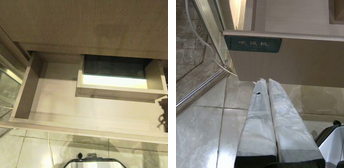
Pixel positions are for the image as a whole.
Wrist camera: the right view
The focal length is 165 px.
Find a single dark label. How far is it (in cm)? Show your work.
Pixel: (253, 44)
Edge pixels: (225, 42), (280, 45)
Apparent size = sqrt((280 - 225)^2 + (45 - 42)^2) = 55 px
True size: about 9.6 cm
Depth = focal length * true size / apparent size = 165 * 9.6 / 55 = 28.8 cm
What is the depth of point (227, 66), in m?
0.697
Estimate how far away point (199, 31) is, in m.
0.715
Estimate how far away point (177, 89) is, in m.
0.702
